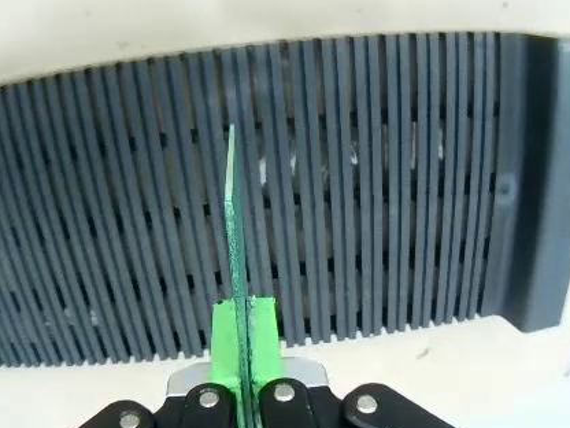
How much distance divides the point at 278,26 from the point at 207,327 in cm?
17.5

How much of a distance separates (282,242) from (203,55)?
0.108 meters

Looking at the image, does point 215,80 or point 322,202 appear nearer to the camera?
point 215,80

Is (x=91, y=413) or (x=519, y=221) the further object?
(x=91, y=413)

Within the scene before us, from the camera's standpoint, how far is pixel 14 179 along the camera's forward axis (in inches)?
9.52

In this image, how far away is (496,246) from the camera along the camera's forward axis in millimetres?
283

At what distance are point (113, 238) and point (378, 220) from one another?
0.477ft

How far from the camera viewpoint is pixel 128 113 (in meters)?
0.236

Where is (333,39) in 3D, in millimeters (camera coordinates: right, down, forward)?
(24, -84, 230)

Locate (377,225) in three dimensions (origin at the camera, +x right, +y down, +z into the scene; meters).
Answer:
(0.051, 0.007, 0.272)

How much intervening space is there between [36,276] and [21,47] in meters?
0.131

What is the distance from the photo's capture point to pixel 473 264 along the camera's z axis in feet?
0.949

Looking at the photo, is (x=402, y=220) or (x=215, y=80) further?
(x=402, y=220)

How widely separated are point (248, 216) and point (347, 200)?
53 mm

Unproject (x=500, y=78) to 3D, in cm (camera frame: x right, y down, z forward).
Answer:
(11.5, -7.1, 24.2)

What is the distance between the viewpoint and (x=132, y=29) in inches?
9.30

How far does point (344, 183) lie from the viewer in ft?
0.855

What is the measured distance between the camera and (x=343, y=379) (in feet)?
1.117

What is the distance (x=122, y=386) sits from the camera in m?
0.320

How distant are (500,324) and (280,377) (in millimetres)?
282

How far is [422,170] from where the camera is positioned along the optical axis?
26.0cm

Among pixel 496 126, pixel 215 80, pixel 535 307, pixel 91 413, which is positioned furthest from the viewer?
pixel 91 413

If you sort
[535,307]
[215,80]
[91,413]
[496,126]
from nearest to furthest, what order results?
[215,80], [496,126], [535,307], [91,413]
